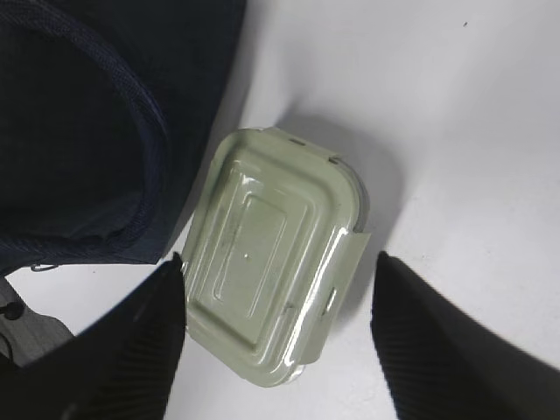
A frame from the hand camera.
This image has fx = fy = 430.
Check whether the width of the lunch box at (255, 237) is under 60 mm.
[a] No
[b] Yes

[a]

